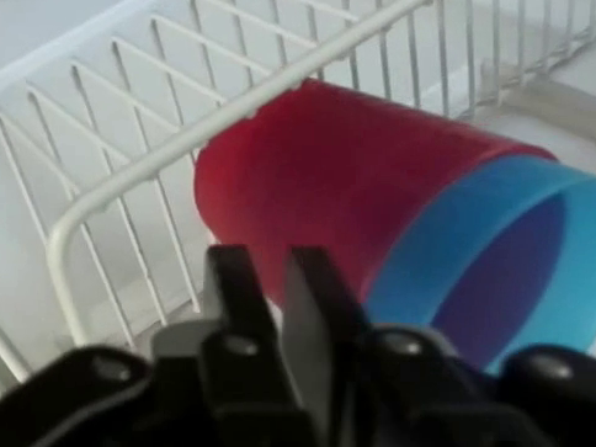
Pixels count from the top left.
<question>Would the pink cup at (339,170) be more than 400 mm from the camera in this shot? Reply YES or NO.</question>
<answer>NO.</answer>
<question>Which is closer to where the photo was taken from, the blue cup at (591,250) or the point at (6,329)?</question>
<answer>blue cup at (591,250)</answer>
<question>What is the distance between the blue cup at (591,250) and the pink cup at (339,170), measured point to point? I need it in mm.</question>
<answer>65</answer>
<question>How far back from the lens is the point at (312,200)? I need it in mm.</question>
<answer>221</answer>
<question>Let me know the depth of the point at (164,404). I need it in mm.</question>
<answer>121</answer>
